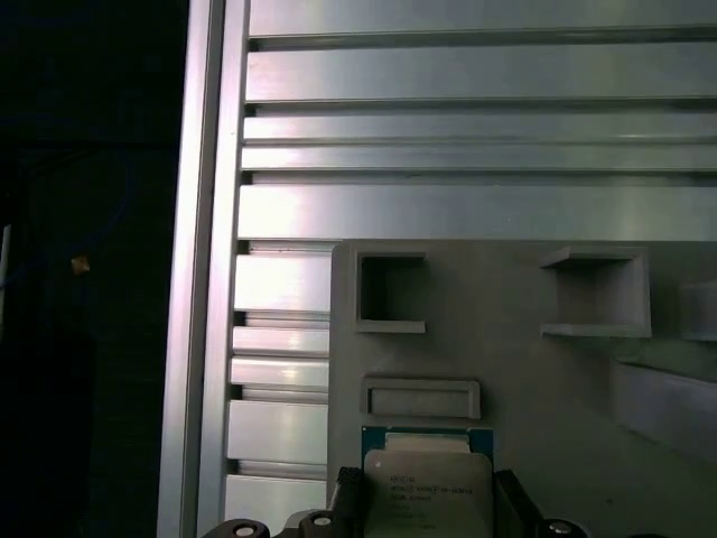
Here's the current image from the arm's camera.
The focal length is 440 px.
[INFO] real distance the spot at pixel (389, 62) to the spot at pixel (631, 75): 0.129 meters
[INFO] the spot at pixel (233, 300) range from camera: 0.245 meters
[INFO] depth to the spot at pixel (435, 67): 0.243 meters
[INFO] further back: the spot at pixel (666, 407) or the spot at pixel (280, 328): The spot at pixel (280, 328)
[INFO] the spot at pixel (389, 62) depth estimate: 0.246 meters
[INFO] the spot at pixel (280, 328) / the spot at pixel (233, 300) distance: 0.031 meters
